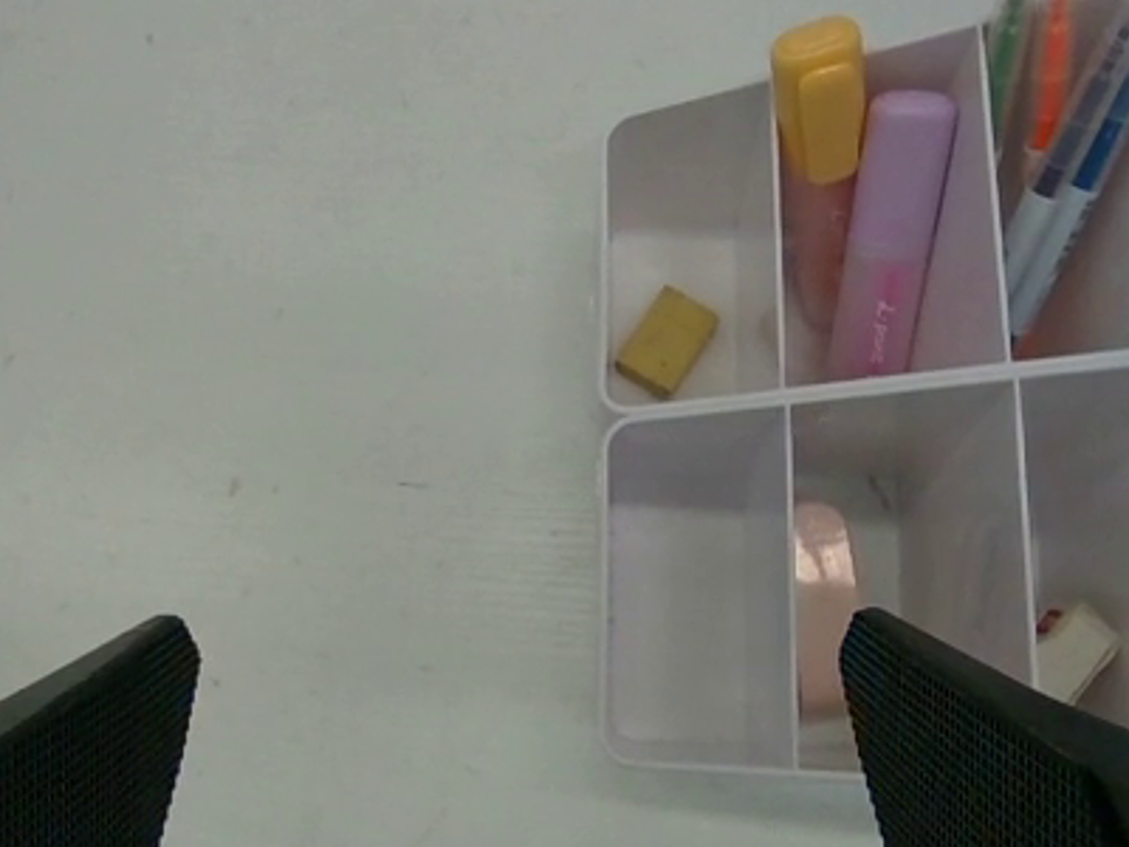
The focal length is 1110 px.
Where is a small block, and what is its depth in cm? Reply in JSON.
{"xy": [1076, 642], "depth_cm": 30.2}
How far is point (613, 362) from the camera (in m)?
0.384
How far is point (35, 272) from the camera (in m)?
0.414
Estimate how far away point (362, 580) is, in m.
0.379
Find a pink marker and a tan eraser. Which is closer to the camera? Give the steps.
Pink marker: pixel (896, 238), depth ~ 31.6 cm
Tan eraser: pixel (667, 343), depth ~ 37.2 cm
Depths: 31.6 < 37.2
Answer: pink marker
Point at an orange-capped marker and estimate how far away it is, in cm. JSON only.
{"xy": [822, 103], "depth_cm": 29.0}
